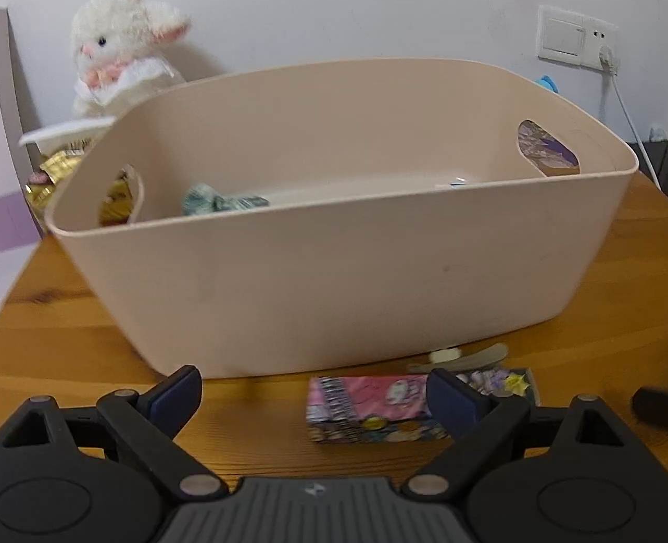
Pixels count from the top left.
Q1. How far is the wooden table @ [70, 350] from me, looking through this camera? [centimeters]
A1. 23.1 centimeters

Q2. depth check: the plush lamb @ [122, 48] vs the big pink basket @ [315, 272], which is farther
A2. the plush lamb

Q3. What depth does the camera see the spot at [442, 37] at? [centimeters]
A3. 46.4 centimeters

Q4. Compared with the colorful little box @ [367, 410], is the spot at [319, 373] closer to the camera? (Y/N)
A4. N

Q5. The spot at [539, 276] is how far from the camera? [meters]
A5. 0.179 meters

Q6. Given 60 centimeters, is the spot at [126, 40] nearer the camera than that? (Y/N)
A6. Y

